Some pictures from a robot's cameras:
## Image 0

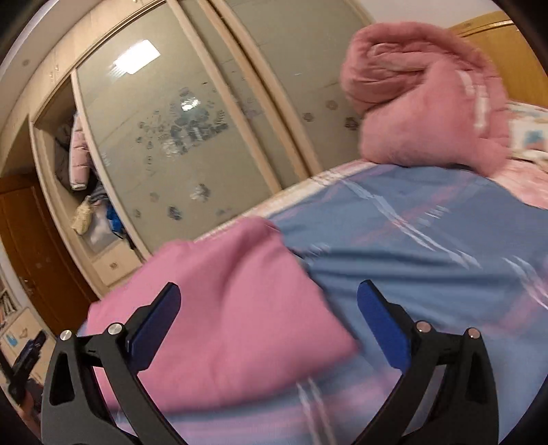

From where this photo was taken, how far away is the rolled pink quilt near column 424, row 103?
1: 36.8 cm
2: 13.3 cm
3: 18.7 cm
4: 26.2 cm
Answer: 1
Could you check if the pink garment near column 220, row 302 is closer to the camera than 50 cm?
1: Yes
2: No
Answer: 1
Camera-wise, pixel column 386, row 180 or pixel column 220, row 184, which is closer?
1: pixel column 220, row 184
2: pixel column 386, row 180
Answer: 2
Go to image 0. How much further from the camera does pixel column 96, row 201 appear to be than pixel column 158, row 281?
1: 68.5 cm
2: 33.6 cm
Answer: 1
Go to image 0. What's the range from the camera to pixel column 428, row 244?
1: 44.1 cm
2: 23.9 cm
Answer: 2
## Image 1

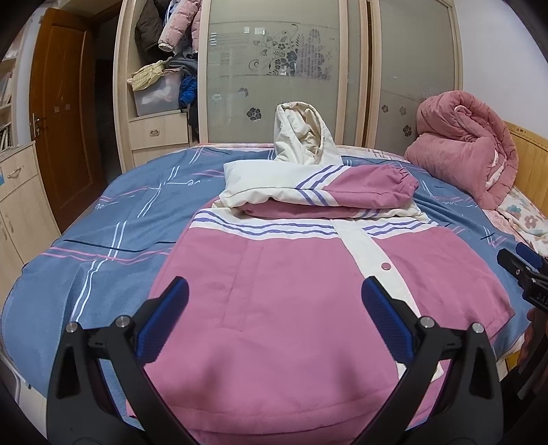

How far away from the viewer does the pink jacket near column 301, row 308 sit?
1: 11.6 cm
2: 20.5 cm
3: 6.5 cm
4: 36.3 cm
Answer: 2
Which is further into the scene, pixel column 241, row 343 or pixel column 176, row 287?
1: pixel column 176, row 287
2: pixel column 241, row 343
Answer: 2
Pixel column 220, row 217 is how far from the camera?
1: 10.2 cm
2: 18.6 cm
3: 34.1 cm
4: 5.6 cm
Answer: 3
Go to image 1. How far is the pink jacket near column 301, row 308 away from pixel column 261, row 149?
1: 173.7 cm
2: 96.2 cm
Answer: 2
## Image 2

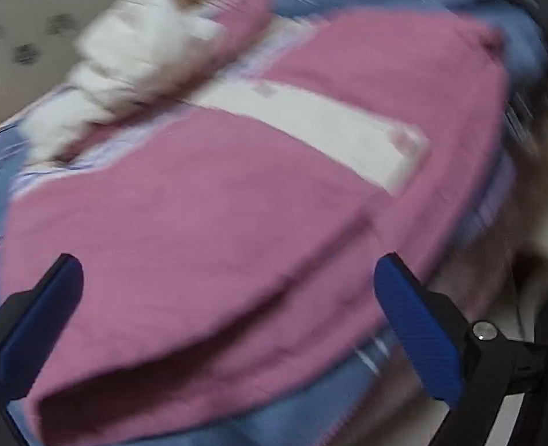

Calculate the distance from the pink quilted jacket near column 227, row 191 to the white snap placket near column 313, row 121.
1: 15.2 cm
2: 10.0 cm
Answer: 2
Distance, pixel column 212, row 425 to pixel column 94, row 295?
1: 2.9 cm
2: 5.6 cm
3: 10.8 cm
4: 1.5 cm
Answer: 3
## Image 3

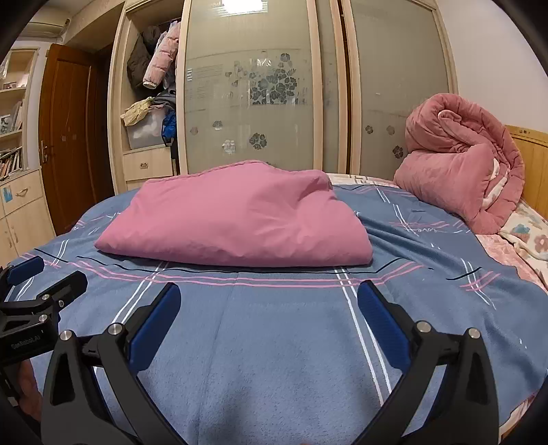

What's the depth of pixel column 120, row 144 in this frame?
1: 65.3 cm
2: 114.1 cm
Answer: 2
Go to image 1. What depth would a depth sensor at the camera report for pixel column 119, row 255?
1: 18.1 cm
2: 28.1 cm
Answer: 2
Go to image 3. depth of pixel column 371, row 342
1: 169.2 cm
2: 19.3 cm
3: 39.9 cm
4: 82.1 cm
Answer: 2
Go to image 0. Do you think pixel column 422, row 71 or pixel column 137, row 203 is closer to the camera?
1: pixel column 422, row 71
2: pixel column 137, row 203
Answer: 1
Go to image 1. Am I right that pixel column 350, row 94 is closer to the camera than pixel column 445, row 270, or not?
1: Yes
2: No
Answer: 2
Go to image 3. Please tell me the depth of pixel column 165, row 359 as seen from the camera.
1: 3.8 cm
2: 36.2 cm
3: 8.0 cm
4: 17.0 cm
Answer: 4
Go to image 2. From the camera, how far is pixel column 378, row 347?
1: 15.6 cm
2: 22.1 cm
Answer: 2
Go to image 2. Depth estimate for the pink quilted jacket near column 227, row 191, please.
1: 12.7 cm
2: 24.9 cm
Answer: 2
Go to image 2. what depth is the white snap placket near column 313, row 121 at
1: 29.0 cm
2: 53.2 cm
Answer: 1
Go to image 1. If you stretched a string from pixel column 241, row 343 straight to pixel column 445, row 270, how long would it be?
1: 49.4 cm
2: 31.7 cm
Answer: 2
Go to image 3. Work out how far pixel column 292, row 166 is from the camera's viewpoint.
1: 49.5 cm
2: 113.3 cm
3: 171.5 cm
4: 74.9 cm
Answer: 2
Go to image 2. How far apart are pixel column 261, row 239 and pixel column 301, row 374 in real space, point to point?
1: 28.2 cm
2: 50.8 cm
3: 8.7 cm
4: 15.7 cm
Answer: 3
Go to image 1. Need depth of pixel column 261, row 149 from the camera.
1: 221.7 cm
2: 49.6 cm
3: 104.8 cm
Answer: 3
